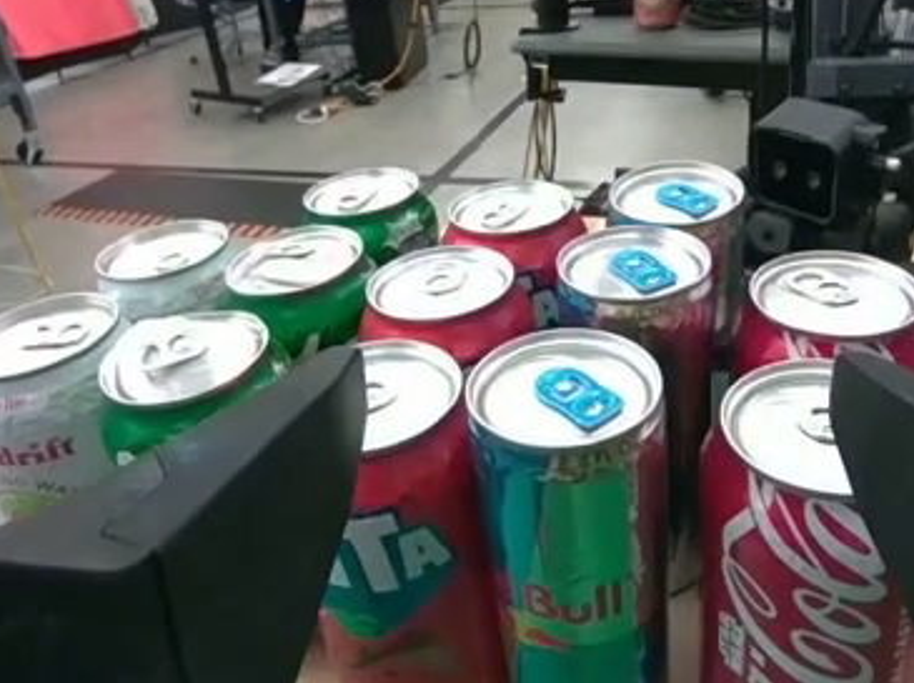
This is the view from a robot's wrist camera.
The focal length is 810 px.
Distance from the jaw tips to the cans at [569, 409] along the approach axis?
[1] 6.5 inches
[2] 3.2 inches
[2]
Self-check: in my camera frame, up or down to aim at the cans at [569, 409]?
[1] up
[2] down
[2]
